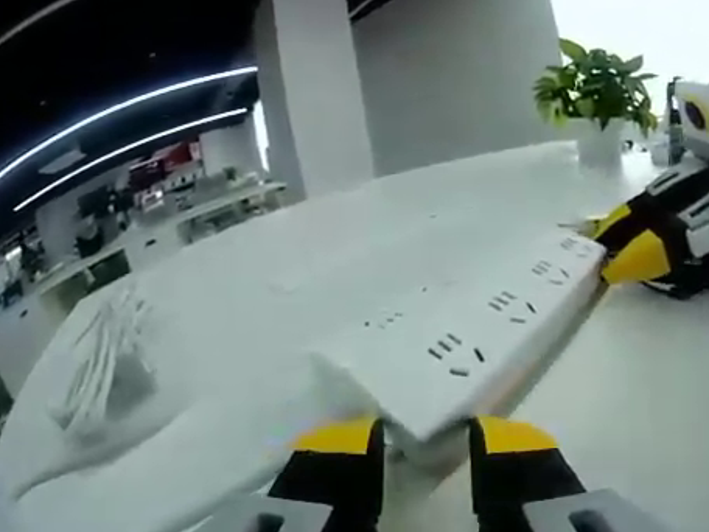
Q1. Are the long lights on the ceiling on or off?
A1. On

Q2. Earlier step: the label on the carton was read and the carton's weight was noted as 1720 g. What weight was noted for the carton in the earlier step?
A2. The carton's weight was noted as 1720 g.

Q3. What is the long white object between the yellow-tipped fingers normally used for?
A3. Plugging in electrical devices

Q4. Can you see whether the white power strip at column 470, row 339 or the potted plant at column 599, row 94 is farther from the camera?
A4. The potted plant.

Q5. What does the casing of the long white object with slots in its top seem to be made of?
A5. Plastic

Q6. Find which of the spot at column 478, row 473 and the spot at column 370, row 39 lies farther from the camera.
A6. The spot at column 370, row 39.

